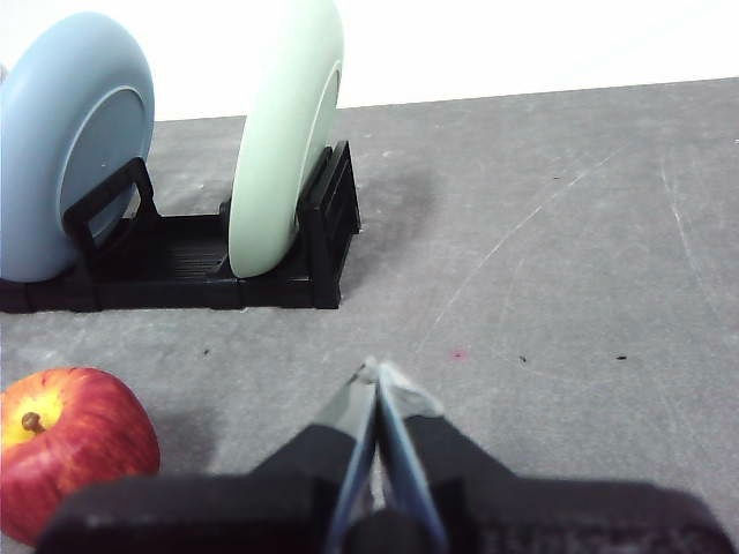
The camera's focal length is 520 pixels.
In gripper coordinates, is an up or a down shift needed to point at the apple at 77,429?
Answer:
down
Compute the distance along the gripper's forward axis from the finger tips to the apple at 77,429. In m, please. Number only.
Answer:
0.05
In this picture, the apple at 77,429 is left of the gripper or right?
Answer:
left
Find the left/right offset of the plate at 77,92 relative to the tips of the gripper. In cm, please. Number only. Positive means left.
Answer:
18
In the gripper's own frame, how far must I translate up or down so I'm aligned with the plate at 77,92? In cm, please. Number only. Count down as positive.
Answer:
-6
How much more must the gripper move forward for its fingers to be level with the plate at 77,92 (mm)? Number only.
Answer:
217
